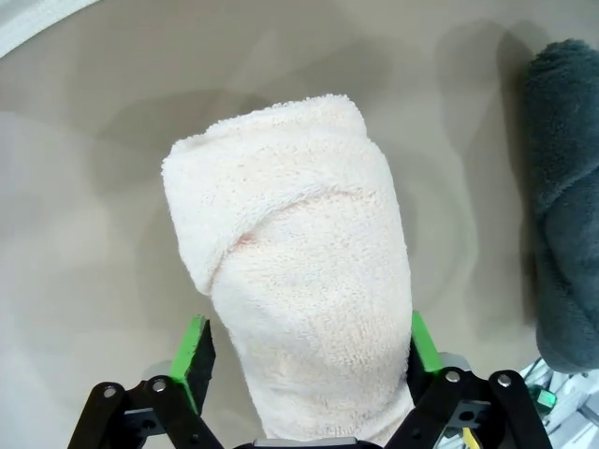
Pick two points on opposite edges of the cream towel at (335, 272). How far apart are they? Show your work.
Actual size ≈ 6.8 cm
Opposite edges: (213, 302), (406, 256)
Size in pixels = sqrt((406 - 213)^2 + (302 - 256)^2) = 198 px
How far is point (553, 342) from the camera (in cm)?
17.3
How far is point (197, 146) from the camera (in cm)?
10.1
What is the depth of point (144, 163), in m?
0.15
